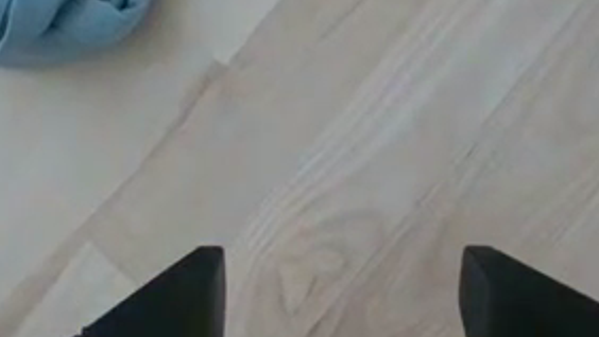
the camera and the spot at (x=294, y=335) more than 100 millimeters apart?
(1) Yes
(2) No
1
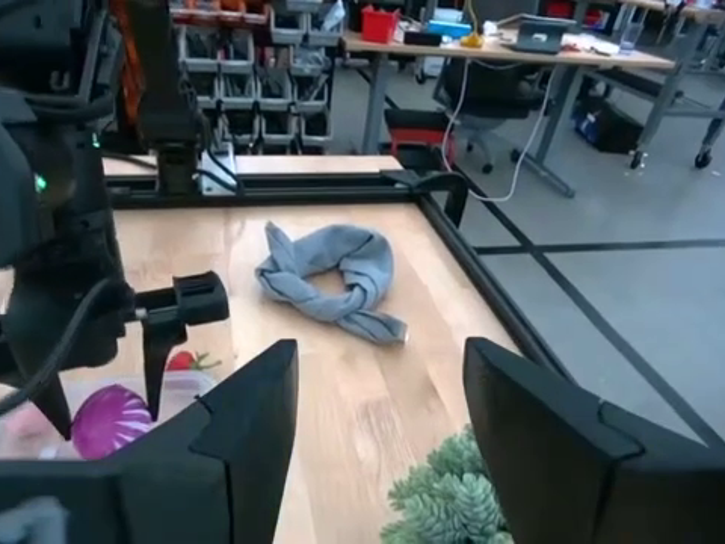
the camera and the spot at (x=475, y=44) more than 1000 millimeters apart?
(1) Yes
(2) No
1
